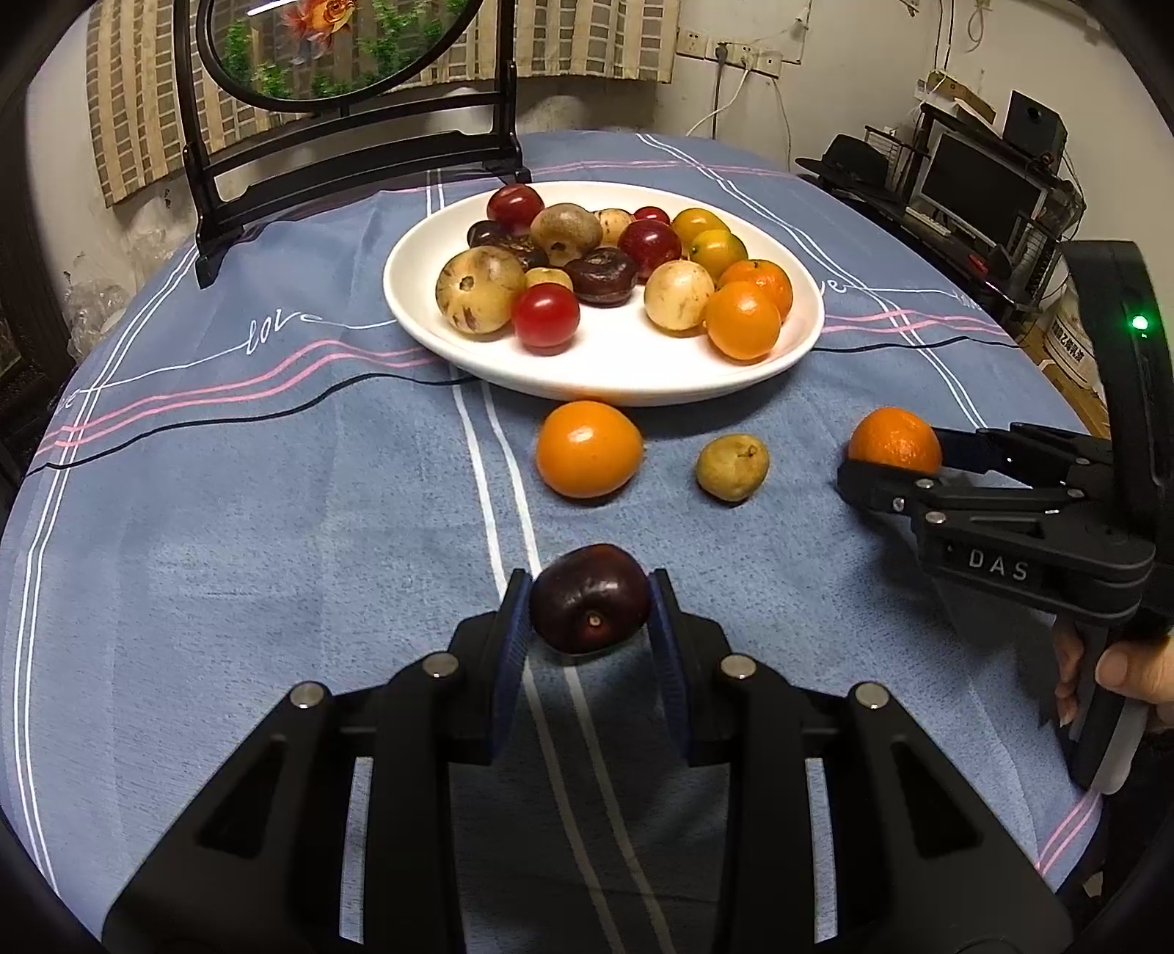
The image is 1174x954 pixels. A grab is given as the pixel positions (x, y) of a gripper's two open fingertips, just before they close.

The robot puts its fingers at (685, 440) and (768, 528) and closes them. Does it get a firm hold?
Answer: No

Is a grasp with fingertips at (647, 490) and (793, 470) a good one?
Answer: Yes

